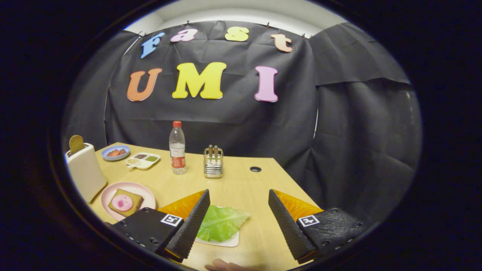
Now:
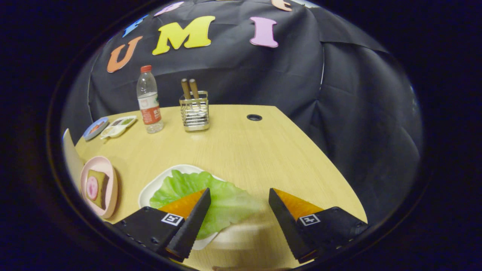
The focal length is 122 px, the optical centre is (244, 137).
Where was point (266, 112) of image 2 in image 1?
[265, 164]
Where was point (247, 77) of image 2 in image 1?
[251, 132]
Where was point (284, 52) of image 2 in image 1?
[282, 103]
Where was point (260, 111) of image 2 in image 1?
[260, 163]
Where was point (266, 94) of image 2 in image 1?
[266, 145]
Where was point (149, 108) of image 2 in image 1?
[179, 157]
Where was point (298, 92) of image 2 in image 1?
[294, 142]
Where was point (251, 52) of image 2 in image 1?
[255, 107]
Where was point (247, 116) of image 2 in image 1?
[250, 168]
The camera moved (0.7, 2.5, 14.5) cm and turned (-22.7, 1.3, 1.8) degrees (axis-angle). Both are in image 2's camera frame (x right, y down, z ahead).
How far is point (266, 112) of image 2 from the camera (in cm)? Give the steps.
Same point in image 1: (265, 164)
Lens distortion: too large to triangulate
Depth ≈ 52.1 cm
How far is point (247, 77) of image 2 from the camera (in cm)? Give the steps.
Same point in image 1: (251, 132)
Lens distortion: too large to triangulate
Depth ≈ 60.8 cm
